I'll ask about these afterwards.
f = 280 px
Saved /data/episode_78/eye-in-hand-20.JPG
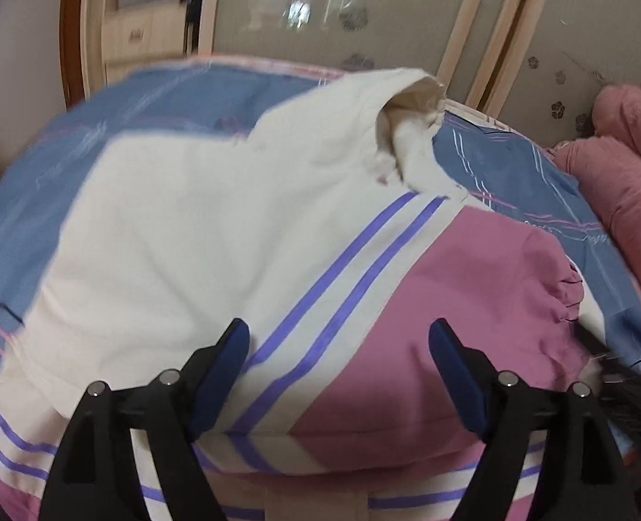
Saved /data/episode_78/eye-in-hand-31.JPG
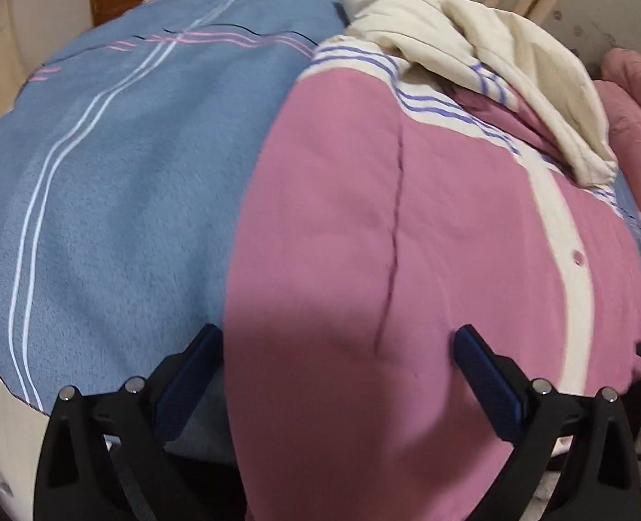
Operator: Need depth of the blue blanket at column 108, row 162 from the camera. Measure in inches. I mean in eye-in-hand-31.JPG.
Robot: ~5.0 inches
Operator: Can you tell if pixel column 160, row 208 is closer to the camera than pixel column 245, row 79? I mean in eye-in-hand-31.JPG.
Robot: Yes
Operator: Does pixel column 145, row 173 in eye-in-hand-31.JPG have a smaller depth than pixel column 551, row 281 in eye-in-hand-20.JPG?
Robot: Yes
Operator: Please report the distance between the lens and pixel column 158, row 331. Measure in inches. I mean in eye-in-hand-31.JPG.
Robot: ~4.1 inches
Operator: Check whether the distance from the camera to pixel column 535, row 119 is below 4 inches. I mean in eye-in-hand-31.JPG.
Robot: No
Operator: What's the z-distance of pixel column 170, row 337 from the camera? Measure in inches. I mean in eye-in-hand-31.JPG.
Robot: ~4.1 inches
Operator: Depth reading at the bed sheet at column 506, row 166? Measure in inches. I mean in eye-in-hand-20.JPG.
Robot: ~19.0 inches
